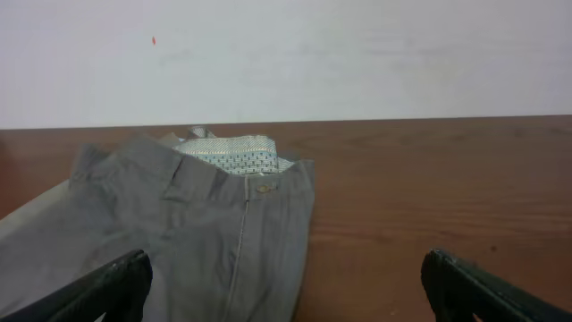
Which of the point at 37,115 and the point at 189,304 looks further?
the point at 37,115

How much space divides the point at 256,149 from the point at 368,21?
0.366m

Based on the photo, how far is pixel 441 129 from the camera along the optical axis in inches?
23.33

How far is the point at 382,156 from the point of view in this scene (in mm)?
496

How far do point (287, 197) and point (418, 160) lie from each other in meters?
0.296

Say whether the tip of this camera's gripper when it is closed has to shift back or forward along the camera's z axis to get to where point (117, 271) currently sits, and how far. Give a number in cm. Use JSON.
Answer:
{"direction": "back", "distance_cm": 1.8}

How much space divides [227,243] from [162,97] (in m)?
0.425

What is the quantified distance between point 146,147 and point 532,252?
44.9 centimetres

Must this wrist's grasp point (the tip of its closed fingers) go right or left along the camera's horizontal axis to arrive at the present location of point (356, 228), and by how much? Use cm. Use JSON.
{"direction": "right", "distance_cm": 8.2}

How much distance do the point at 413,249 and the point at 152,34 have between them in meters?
0.540

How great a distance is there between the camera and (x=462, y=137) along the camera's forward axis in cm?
56.1

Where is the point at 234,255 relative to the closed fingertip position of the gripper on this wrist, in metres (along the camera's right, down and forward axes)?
(-0.044, 0.046, 0.149)

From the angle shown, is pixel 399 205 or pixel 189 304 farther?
pixel 399 205

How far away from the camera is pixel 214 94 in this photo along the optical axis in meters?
0.581

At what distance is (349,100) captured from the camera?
607 mm

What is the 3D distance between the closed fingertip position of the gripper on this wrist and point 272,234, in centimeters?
16.9

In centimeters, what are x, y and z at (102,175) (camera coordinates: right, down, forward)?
(-20.9, 1.6, 32.3)

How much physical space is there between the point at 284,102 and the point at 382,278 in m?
0.405

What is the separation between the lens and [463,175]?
44.5 centimetres

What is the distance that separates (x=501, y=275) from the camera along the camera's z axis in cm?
29.0

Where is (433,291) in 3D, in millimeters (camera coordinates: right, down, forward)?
(45, 40, 89)

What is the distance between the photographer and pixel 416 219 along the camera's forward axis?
0.361 m

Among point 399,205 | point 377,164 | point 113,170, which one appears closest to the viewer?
point 113,170

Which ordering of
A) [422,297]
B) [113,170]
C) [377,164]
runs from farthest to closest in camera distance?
[377,164]
[113,170]
[422,297]

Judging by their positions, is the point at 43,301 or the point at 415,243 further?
the point at 415,243

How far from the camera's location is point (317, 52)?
1.811 ft

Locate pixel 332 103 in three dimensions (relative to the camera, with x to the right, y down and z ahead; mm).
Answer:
(93, -121, 608)
